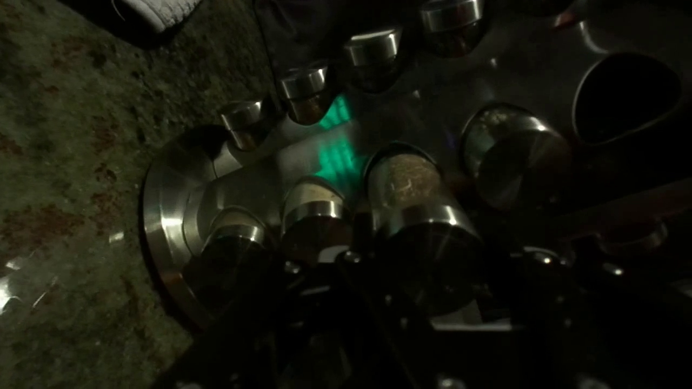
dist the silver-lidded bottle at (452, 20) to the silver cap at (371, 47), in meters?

Looks like 0.056 meters.

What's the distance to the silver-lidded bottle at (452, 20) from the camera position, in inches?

About 10.1 inches from the camera.

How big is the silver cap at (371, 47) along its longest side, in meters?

About 0.038 meters, I think.

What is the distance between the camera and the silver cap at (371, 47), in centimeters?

27.3 centimeters from the camera.

